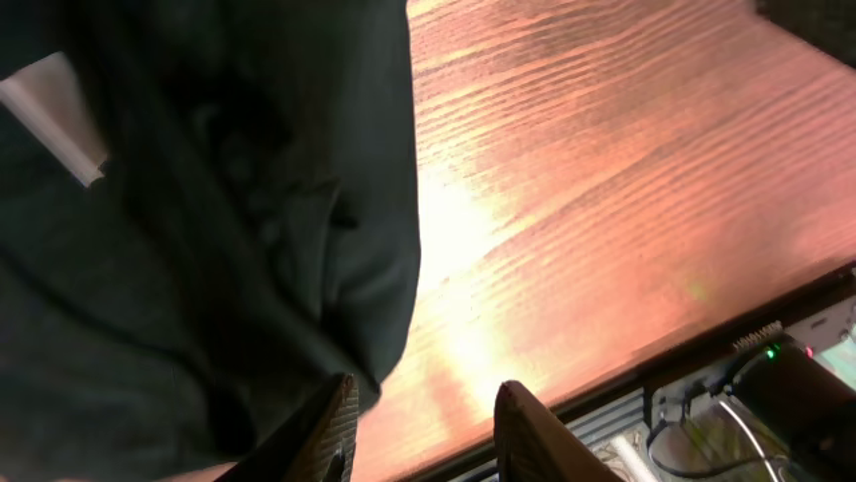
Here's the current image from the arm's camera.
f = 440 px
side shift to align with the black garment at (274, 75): 50mm left
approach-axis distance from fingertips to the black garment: 81mm
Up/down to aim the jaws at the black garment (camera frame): up
